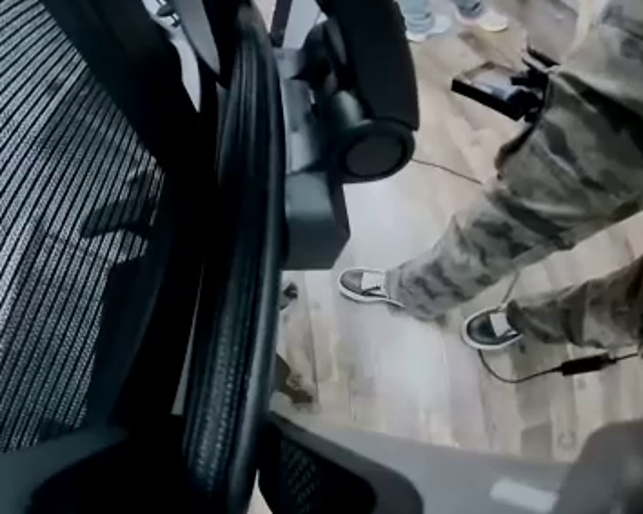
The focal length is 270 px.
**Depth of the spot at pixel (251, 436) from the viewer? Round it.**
Its depth is about 8 cm.

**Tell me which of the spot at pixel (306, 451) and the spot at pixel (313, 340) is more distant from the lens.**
It would be the spot at pixel (313, 340).

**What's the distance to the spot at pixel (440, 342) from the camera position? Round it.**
Roughly 92 cm from the viewpoint.

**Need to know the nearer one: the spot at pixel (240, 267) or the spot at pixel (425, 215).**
Should be the spot at pixel (240, 267).

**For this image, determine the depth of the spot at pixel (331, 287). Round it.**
I'd say 109 cm.

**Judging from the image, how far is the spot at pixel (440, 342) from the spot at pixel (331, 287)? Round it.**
approx 43 cm

